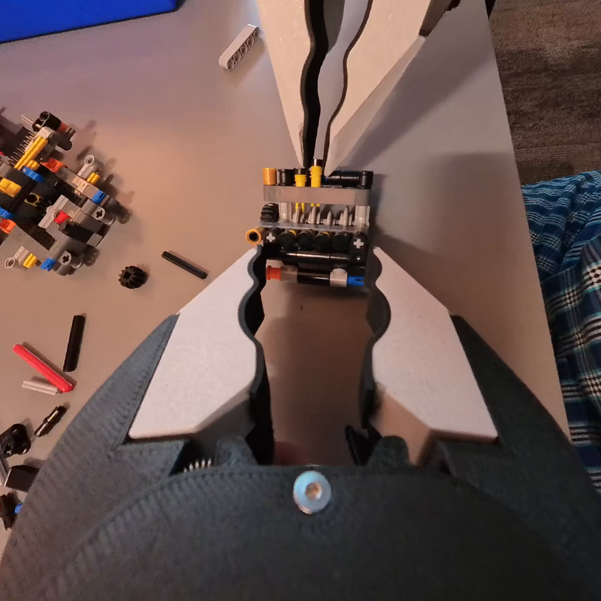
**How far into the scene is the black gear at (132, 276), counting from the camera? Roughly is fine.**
18 centimetres

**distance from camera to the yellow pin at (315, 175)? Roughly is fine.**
14 centimetres

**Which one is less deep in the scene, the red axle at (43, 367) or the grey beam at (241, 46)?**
the red axle

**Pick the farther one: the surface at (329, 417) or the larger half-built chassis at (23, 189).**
the larger half-built chassis at (23, 189)

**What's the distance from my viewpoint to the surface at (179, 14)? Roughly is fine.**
24 centimetres

